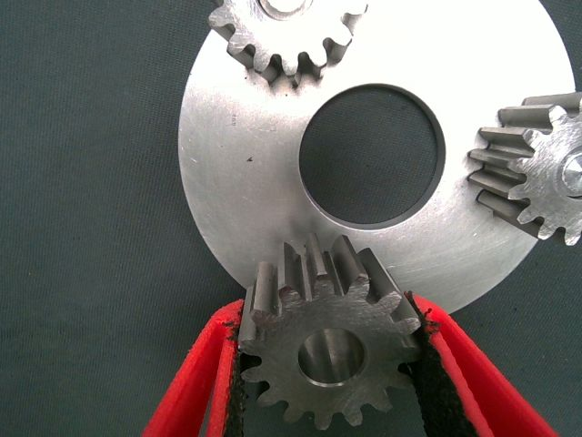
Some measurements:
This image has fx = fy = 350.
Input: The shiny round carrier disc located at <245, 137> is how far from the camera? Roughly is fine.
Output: 12 cm.
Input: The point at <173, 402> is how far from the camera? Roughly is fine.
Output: 6 cm.
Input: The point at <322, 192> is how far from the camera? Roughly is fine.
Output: 13 cm.
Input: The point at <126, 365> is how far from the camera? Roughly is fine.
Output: 16 cm.
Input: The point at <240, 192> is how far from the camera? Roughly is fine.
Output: 13 cm.
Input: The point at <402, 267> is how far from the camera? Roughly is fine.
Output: 13 cm.
